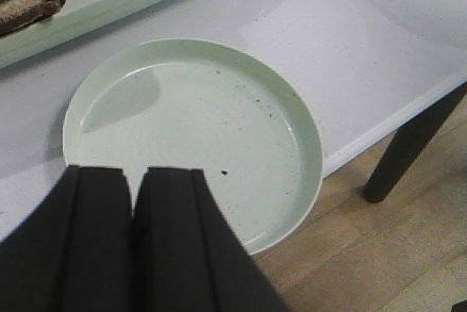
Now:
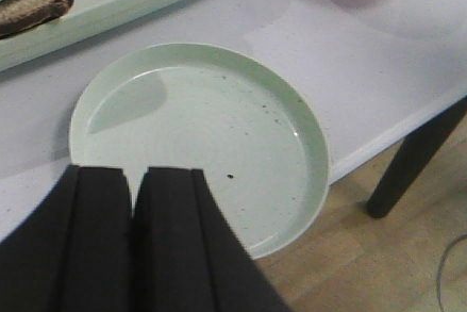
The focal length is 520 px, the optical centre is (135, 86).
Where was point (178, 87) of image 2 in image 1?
[172, 84]
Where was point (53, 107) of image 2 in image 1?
[47, 106]
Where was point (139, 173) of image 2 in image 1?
[138, 172]
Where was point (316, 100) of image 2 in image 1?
[311, 94]
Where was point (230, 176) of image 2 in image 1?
[224, 172]
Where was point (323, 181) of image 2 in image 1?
[317, 175]
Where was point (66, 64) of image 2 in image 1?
[59, 62]
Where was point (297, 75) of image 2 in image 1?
[292, 68]
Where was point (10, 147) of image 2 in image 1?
[4, 148]
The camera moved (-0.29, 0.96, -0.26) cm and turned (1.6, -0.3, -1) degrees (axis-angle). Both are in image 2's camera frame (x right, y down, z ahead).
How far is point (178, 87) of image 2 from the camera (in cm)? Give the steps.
In image 1: (172, 84)
Lens distortion: small
Corrected for the turn = (172, 84) rotated by (-1.6, 0.3, 1) degrees = (175, 99)
Disparity in y = 99 - 87 = 12 px
Pixels from centre = 99 - 86 = 13 px
Depth = (focal length · move down - pixels from centre · move ahead) / disparity = (520 · 0.96 - 13 · (-0.26)) / 12 = (499.2 - (-3.38)) / 12 = 502.58 / 12 = 41.9 cm
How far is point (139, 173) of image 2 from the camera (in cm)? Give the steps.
In image 1: (138, 172)
Lens distortion: small
Corrected for the turn = (138, 172) rotated by (-1.6, 0.3, 1) degrees = (139, 187)
Disparity in y = 187 - 173 = 14 px
Pixels from centre = 187 - 86 = 101 px
Depth = (focal length · move down - pixels from centre · move ahead) / disparity = (520 · 0.96 - 101 · (-0.26)) / 14 = (499.2 - (-26.26)) / 14 = 525.46 / 14 = 37.5 cm
